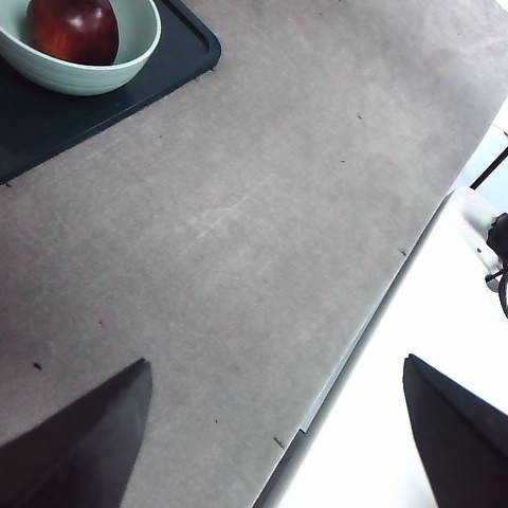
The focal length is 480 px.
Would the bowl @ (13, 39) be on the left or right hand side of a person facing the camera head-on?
Right.
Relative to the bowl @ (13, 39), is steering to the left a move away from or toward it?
Toward.
